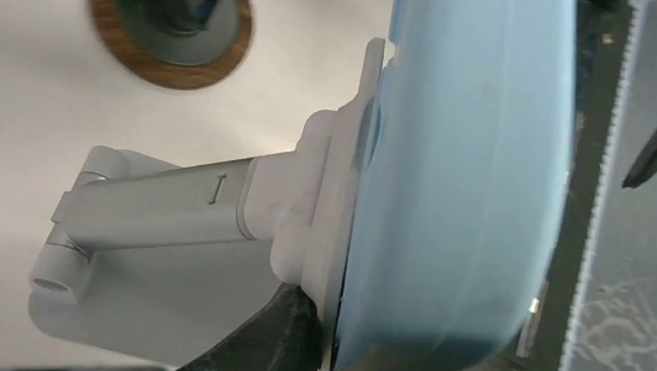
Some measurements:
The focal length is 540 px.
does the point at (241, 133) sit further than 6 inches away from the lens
yes
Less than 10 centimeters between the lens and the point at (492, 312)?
yes
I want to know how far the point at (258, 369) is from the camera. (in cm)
Roughly 7.6 centimeters from the viewpoint.
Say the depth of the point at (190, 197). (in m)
That's 0.137 meters.
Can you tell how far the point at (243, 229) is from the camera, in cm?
12.7 centimeters or so.
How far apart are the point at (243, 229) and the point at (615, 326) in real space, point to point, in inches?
I get 18.6 inches.
